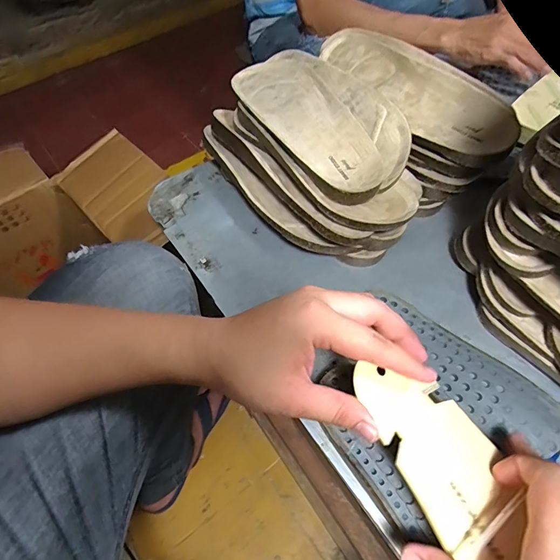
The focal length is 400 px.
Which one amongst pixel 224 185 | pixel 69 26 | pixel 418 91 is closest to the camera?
pixel 418 91

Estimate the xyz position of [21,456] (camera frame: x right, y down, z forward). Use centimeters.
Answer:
(-22.2, 15.1, 34.1)

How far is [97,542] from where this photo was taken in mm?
356

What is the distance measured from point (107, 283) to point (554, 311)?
0.421m

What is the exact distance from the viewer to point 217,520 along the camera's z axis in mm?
741

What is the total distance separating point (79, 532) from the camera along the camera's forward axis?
1.157 ft

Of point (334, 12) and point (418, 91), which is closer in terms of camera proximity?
point (418, 91)

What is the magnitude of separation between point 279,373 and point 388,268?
0.263 meters

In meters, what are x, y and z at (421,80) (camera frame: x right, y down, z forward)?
(0.177, -0.251, 0.500)

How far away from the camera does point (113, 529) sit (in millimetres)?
369

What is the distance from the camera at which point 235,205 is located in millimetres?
547

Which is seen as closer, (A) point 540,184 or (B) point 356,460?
(A) point 540,184

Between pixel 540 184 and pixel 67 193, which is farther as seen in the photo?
pixel 67 193

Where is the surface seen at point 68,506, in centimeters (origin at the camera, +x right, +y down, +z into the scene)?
(-18.7, 20.0, 35.1)

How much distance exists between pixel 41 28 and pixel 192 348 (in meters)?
1.957

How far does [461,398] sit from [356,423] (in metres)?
0.150

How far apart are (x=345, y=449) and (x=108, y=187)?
61.3 centimetres

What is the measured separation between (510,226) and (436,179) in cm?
15.0

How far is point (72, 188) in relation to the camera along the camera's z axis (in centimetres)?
74.9

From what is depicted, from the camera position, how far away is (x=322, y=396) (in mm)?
284

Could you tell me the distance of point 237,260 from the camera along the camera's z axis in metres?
0.500

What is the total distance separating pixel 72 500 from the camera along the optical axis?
1.155 feet

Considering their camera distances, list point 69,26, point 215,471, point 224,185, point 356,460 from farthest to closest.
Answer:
1. point 69,26
2. point 215,471
3. point 224,185
4. point 356,460
